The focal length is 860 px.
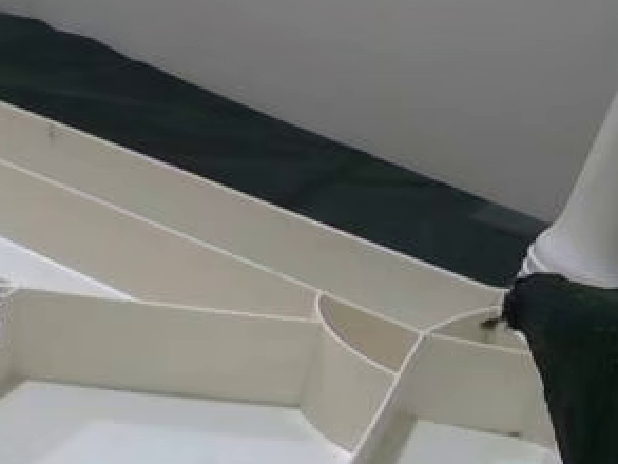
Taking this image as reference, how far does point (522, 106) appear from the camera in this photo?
1.796 ft

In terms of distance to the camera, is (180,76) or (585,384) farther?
(180,76)

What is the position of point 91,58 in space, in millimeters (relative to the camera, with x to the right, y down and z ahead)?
(-171, -137, 653)

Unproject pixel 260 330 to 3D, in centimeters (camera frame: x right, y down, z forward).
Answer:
(-1.6, 3.1, 27.6)

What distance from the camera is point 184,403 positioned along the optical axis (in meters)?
0.275

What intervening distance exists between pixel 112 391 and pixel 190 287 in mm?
58

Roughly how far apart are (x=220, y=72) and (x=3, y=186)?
1.076 feet

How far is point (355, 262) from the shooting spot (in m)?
0.328

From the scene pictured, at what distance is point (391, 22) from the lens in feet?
1.884

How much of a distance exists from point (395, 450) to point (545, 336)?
0.179 meters

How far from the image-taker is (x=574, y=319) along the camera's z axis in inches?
3.80

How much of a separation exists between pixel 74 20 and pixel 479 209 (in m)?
0.372

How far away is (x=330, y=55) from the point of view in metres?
0.601

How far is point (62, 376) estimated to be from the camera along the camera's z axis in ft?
0.877

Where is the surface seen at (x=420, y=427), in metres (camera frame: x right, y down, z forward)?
(0.035, 0.063, 0.286)

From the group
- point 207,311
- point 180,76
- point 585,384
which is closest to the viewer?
point 585,384

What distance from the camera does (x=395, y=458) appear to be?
0.877 ft

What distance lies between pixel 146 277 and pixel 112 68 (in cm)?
36.0

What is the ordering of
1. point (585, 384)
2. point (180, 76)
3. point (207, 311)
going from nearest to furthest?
point (585, 384) < point (207, 311) < point (180, 76)

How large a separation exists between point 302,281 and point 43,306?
10.7 cm

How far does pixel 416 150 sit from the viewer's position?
0.588 metres
